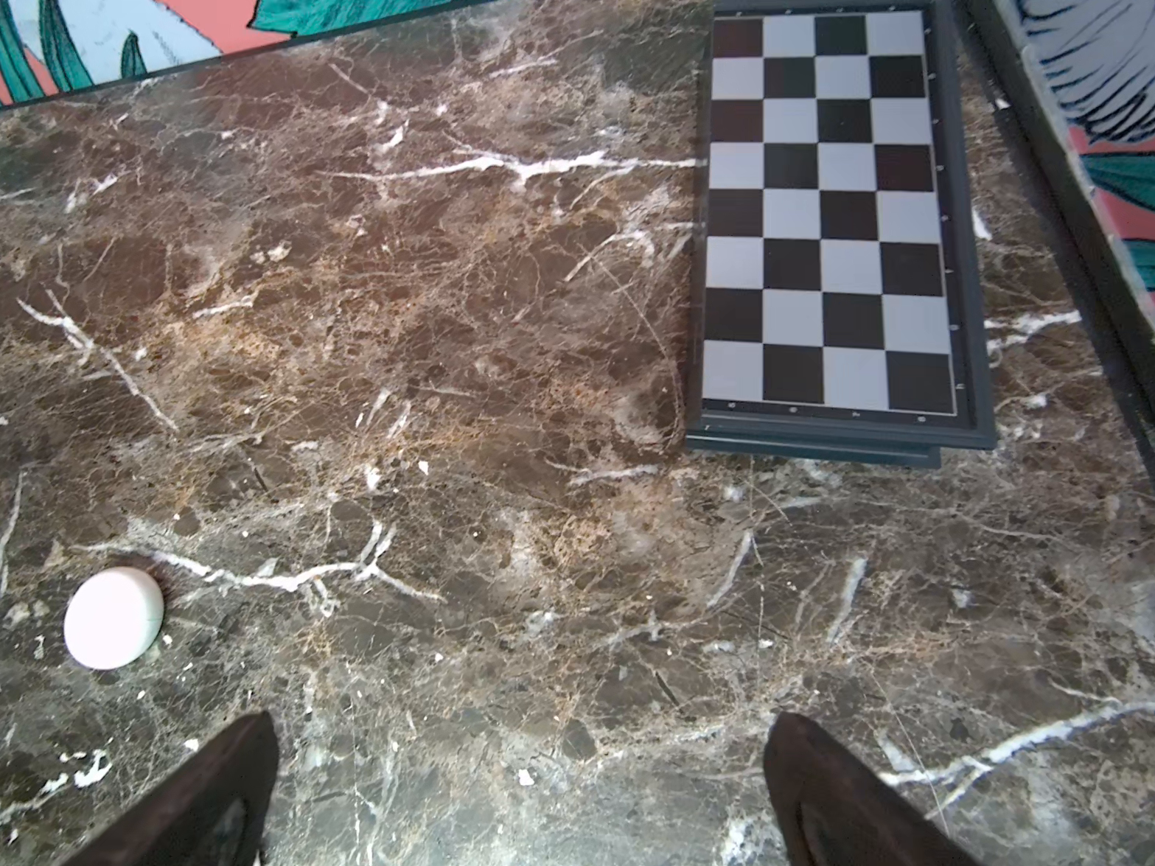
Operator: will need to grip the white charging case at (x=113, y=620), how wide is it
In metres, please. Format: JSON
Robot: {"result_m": 0.05}
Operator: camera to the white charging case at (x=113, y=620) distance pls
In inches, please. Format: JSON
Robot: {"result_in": 10}
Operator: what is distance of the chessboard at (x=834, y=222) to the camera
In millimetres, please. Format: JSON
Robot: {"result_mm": 250}
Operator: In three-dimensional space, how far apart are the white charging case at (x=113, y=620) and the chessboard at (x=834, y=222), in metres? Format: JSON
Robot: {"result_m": 0.42}
